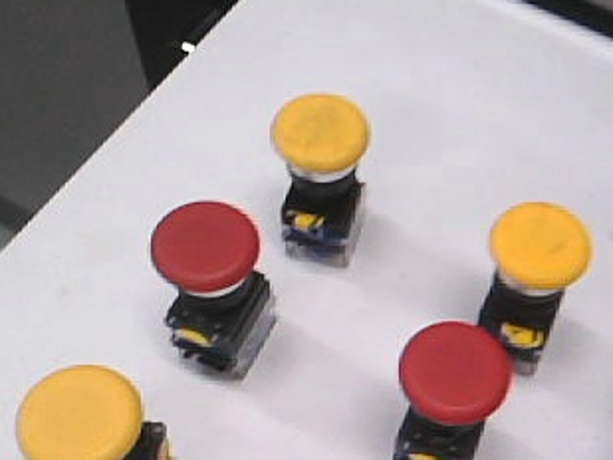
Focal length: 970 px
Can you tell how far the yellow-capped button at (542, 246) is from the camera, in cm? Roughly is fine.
I'd estimate 35 centimetres.
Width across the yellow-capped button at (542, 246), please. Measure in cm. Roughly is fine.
Best guess: 4 centimetres.
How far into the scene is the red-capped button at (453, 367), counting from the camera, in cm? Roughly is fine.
Estimated at 32 centimetres.
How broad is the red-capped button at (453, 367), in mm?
Somewhere near 37 millimetres.
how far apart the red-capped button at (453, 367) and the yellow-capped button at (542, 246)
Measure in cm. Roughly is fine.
Roughly 6 centimetres in a straight line.
